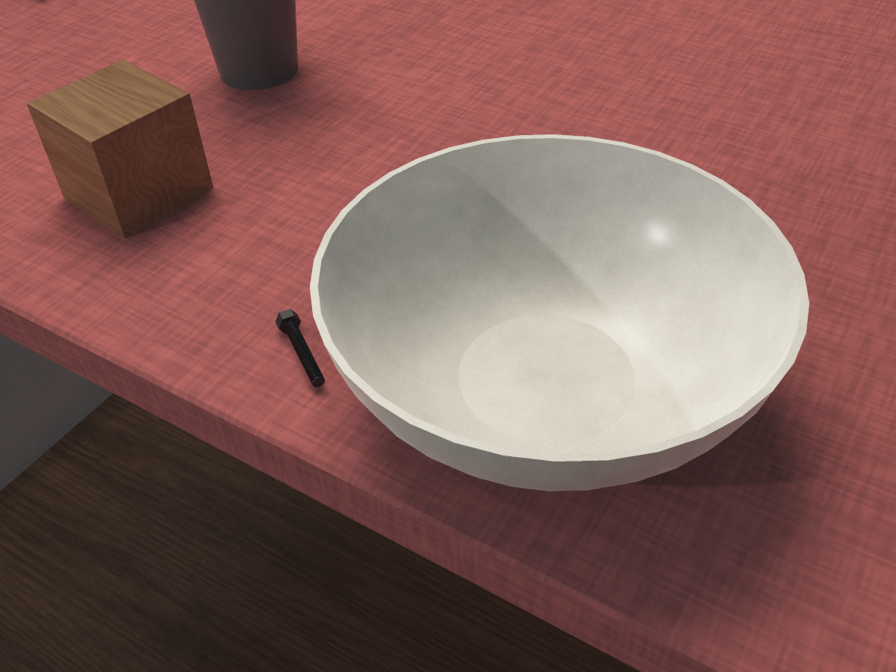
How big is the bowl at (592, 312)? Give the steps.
True span ≈ 17.7 cm
Edge pixels: (313, 312), (808, 312)
Apparent span = 808 - 313 = 495 px
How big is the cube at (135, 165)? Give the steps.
True span ≈ 8.2 cm
Edge pixels: (93, 72), (159, 218)
Apparent span = √((159 - 93)² + (218 - 72)²) = 160 px
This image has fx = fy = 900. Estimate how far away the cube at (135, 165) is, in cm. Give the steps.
Depth = focal length · true span / apparent span = 900 · 8.2 / 160 = 46.1 cm
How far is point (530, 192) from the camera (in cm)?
41.7
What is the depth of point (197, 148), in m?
0.476
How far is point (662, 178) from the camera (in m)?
0.397
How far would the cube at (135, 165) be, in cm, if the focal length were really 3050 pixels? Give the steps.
Depth = focal length · true span / apparent span = 3050 · 8.2 / 160 = 156.3 cm
